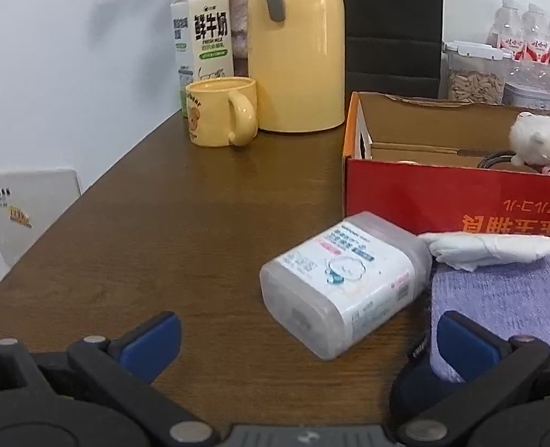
how far past pixel (343, 372) is pixel (437, 102), depth-wise
Report lengths in cm.
=> 24.0cm
When you look at this photo, can you tell me which of the two, pixel (21, 55) or pixel (368, 204), is positioned farther away from the camera that took it?
=> pixel (21, 55)
Any idea how far pixel (368, 204) is from pixel (343, 372), in cm?
=> 12.6cm
What is the distance between the camera and pixel (173, 231), in cm?
=> 34.5cm
